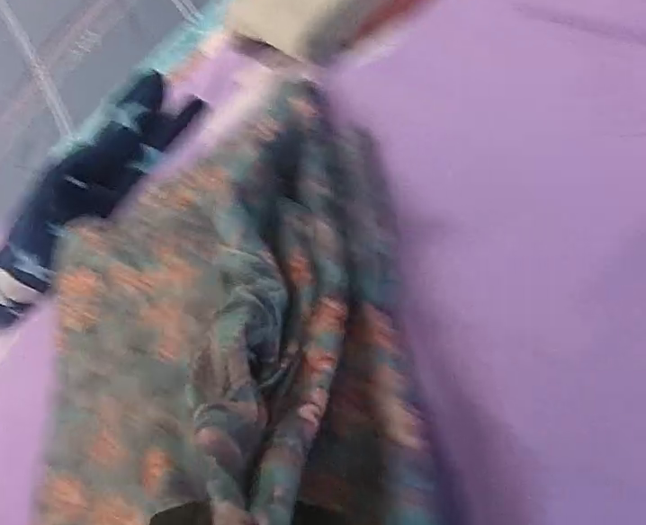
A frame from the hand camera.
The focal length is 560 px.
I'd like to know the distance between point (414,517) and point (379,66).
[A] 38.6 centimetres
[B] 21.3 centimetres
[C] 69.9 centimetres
B

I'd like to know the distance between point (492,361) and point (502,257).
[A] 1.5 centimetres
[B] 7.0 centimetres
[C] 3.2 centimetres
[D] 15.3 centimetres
C

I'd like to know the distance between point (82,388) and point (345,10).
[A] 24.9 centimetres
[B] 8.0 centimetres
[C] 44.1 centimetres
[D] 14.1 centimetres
A

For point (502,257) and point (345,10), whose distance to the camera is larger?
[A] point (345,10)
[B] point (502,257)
A

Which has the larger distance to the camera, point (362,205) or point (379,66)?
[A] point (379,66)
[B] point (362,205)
A

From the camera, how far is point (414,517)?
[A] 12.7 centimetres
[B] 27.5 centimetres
A

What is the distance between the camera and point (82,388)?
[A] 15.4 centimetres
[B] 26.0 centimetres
B

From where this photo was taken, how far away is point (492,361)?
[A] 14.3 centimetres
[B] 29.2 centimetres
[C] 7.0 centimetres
A

